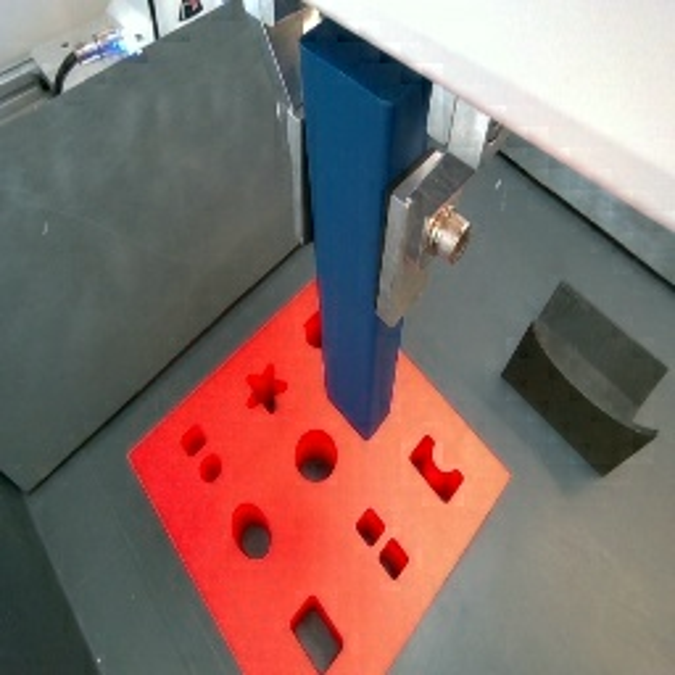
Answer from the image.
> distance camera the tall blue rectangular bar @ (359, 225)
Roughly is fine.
13 cm
